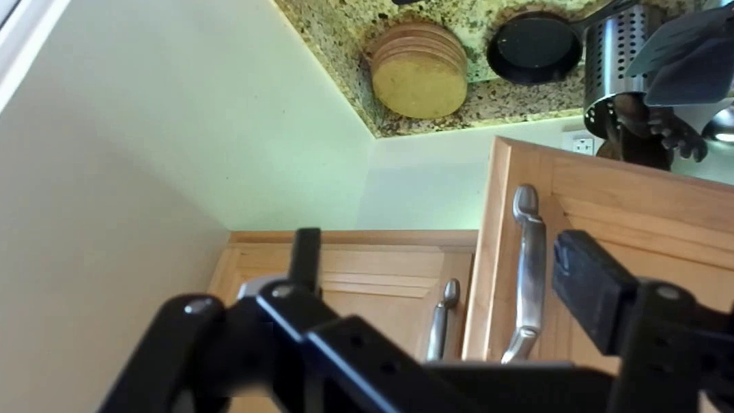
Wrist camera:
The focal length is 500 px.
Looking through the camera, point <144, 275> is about 60.2 centimeters away.
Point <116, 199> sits 57.2 centimeters from the camera.
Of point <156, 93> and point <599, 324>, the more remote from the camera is point <156, 93>.
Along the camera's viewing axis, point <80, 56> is 54.1 centimeters out.
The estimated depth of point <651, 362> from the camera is 9.0 centimeters.
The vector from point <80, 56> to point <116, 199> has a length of 16.1 centimeters.
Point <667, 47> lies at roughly 56.8 centimeters from the camera.
